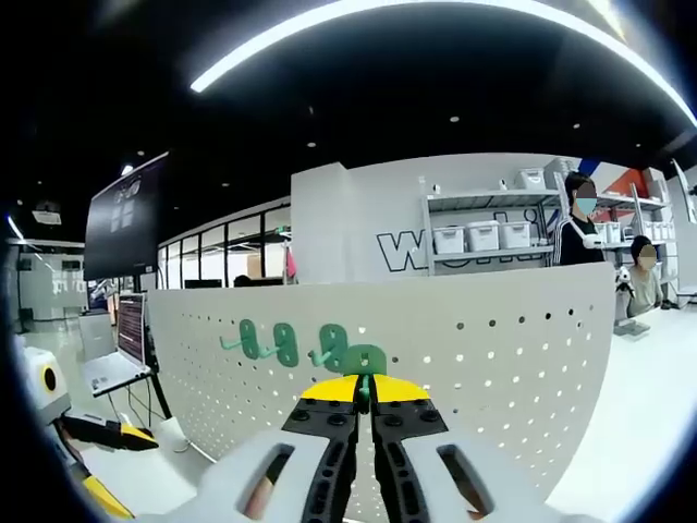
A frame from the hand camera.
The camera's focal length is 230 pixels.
Estimate how far from the lens the spot at (282,325) is. In feet, please.
0.7 ft
For this image, determine the depth of the spot at (281,250). In feet, please.
12.1 ft
Relative to the camera, is the spot at (368,327) nearer than the spot at (353,214)?
yes
Which of these two is further from the camera: the spot at (339,81), the spot at (539,311)?
the spot at (339,81)
depth from camera for the spot at (506,169)
In feet, please.
7.5 ft
